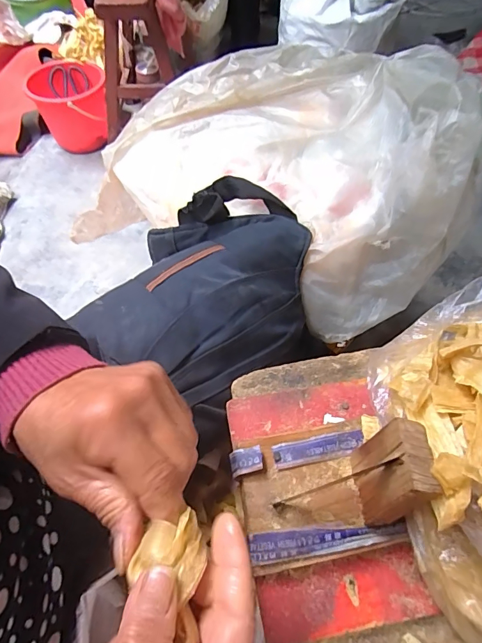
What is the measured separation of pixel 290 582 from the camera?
0.900 ft

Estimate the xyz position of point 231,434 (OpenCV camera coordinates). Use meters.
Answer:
(-0.008, 0.092, 0.329)

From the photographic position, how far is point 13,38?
1.500 metres

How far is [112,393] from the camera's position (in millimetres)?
207

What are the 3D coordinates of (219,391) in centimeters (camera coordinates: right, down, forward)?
(-2.1, 6.9, 39.7)

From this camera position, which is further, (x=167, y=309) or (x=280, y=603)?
(x=167, y=309)

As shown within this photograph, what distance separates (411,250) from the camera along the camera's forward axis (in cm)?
48.1

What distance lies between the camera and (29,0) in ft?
5.635

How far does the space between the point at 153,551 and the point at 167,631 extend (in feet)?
0.103

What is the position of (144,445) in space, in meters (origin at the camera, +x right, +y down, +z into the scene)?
(-0.049, 0.062, 0.202)

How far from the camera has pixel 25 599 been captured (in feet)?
0.900

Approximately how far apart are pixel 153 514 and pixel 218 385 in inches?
8.04

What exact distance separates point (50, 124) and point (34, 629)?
1311 millimetres

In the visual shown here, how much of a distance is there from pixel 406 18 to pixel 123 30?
1410 millimetres

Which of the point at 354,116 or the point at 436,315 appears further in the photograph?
the point at 354,116

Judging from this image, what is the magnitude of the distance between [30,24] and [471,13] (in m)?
2.007

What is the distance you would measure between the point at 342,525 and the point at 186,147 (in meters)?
0.502

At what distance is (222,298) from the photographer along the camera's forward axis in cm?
40.8

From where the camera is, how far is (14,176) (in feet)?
4.093

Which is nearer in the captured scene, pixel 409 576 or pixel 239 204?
pixel 409 576

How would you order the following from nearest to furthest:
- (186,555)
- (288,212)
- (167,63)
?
(186,555)
(288,212)
(167,63)

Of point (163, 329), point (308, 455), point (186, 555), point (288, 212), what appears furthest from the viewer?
point (288, 212)

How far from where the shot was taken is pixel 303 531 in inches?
10.65
